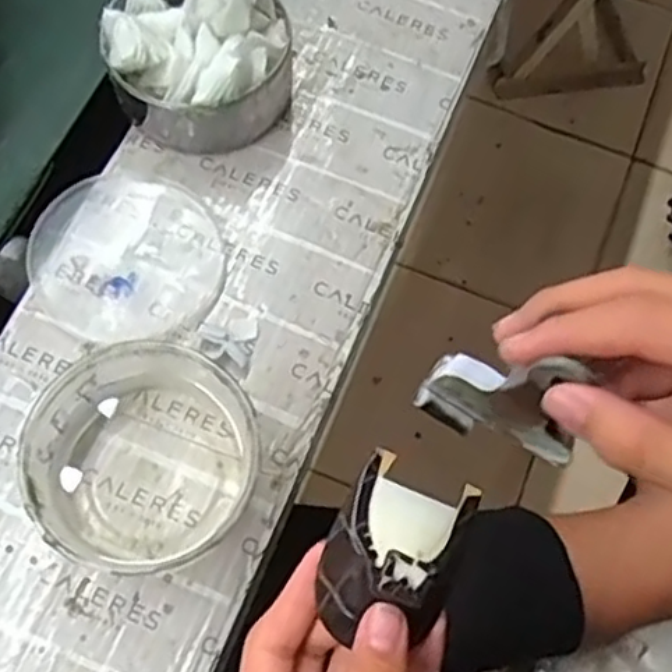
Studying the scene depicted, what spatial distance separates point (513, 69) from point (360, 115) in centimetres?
121.5

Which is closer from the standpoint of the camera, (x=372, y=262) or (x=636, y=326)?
(x=636, y=326)

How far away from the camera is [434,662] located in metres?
0.319

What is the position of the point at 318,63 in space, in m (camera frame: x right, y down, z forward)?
(-0.012, -0.195, 0.605)

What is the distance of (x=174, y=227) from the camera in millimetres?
543

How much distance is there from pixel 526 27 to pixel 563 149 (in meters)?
0.243

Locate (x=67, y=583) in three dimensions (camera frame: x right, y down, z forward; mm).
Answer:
(-144, 133, 455)

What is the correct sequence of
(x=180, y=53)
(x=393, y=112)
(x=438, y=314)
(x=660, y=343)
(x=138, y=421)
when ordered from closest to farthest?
1. (x=660, y=343)
2. (x=138, y=421)
3. (x=180, y=53)
4. (x=393, y=112)
5. (x=438, y=314)

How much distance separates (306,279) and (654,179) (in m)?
1.305

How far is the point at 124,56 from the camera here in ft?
1.711

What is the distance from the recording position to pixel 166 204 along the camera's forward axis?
0.548 meters

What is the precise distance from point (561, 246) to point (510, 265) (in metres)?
0.117

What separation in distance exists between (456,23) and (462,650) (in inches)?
18.27

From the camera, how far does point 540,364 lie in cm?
28.4

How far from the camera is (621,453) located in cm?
27.6

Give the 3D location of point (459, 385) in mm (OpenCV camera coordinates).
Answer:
(45, 18, 308)

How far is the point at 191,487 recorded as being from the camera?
0.472 metres

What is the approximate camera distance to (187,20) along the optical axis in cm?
53.7

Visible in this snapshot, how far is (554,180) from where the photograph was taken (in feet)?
5.298

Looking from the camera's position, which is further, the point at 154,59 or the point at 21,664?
the point at 154,59

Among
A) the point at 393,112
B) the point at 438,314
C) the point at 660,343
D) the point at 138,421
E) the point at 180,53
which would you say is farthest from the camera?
the point at 438,314

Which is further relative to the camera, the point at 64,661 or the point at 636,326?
the point at 64,661

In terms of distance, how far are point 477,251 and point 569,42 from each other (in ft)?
1.481
